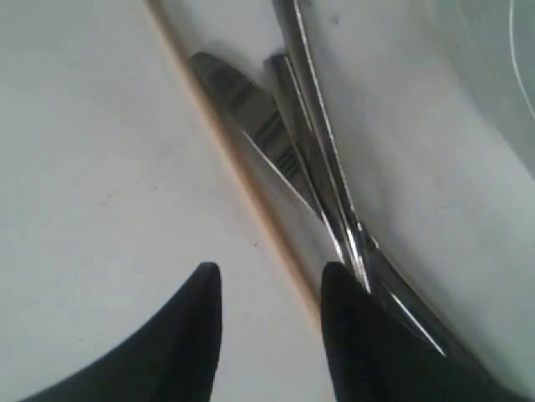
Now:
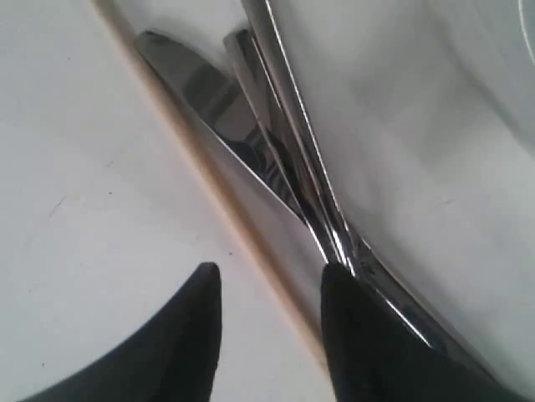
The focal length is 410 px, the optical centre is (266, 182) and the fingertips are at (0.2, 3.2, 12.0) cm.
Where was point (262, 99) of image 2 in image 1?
[292, 111]
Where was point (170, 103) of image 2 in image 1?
[214, 113]
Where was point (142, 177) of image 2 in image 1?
[185, 173]
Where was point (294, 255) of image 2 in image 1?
[312, 248]
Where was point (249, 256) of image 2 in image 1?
[272, 247]
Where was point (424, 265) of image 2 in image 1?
[425, 263]
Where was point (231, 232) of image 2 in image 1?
[258, 226]
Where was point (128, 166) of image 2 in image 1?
[173, 163]
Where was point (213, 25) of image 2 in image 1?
[255, 49]
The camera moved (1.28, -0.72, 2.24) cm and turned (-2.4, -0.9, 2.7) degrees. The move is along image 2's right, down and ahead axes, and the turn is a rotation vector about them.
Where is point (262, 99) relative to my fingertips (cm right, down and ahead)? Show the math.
Match in image 1: (292, 111)
Lens distortion: small
With the camera's turn undone = (292, 111) rotated by (2.4, 0.9, -2.7) degrees = (295, 92)
Disparity in x = 295 - 262 = 33 px
Pixels from centre = 295 - 266 = 29 px
Depth = (focal length × move right - pixels from centre × move ahead) / disparity = (410 × 1.28 - 29 × 2.24) / 33 = (524.8 - 64.96) / 33 = 459.84 / 33 = 13.9 cm
Right of the camera = (x - centre x) × depth / focal length = (262 - 266) × 13.9 / 410 = -0.1 cm
Down from the camera = (y - centre y) × depth / focal length = (99 - 182) × 13.9 / 410 = -2.8 cm
Offset = (right, down, depth) - fingertips = (-0.1, -2.8, 13.9) - (0.2, 3.2, 12.0) = (-0.3, -6.0, 1.9) cm
Between the fingers? no
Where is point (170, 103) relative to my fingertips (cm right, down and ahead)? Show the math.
Match in image 1: (214, 113)
Lens distortion: small
With the camera's turn undone = (214, 113) rotated by (2.4, 0.9, -2.7) degrees = (217, 98)
Disparity in x = 217 - 170 = 47 px
Pixels from centre = 217 - 266 = -49 px
Depth = (focal length × move right - pixels from centre × move ahead) / disparity = (410 × 1.28 - (-49) × 2.24) / 47 = (524.8 - (-109.76)) / 47 = 634.56 / 47 = 13.5 cm
Right of the camera = (x - centre x) × depth / focal length = (170 - 266) × 13.5 / 410 = -3.2 cm
Down from the camera = (y - centre y) × depth / focal length = (103 - 182) × 13.5 / 410 = -2.6 cm
Offset = (right, down, depth) - fingertips = (-3.2, -2.6, 13.5) - (0.2, 3.2, 12.0) = (-3.4, -5.8, 1.5) cm
Between the fingers? no
